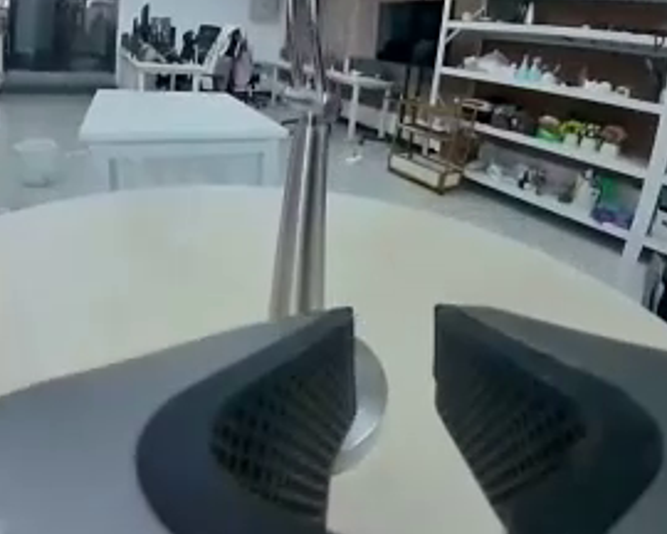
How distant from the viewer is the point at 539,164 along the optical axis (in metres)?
2.808

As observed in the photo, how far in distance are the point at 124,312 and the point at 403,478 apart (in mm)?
316

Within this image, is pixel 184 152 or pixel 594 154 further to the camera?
pixel 594 154

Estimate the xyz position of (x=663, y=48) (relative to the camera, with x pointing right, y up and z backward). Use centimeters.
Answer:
(204.8, 119.8, -147.0)

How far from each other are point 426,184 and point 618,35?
1954 millimetres

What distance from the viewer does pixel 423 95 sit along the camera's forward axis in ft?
12.178

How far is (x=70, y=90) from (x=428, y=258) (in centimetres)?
661.6

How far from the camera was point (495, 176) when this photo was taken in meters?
2.844

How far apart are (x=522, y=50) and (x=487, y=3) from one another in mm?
670

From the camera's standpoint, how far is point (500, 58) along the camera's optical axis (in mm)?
2706

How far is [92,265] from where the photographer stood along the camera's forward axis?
1.528 feet

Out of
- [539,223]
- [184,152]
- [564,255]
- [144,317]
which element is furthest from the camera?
[539,223]

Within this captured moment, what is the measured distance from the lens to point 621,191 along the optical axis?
231.9cm

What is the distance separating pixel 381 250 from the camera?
1.888 ft

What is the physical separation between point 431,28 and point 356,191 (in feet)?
6.643

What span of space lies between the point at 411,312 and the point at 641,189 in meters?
2.835

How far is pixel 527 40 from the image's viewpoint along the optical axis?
2556 millimetres

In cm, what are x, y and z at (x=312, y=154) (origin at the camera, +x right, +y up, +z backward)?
(-1.3, 6.2, -20.6)

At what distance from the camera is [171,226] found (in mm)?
589

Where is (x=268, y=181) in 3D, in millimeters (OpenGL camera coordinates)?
(-211, 261, -1169)

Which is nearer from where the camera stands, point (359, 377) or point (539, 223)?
point (359, 377)

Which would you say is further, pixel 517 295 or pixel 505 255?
pixel 505 255

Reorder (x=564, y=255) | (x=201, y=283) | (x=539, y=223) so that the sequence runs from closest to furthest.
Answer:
(x=201, y=283)
(x=564, y=255)
(x=539, y=223)
